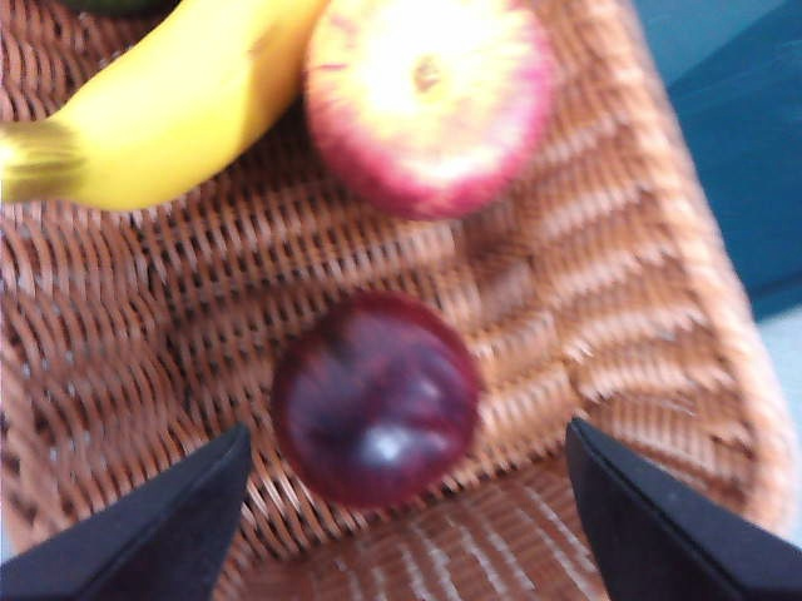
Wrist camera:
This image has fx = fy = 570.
end effector aim correction toward the banana ... 6.4 centimetres left, 6.5 centimetres up
the plum fingertip range ... 1.7 centimetres
remaining gripper advance to the banana ... 4.8 centimetres
forward reach from the fingertips to the apple ... 4.6 centimetres
Own-frame vertical TCP shift toward the apple ... Up
side offset from the gripper to the apple ... 0.4 centimetres right
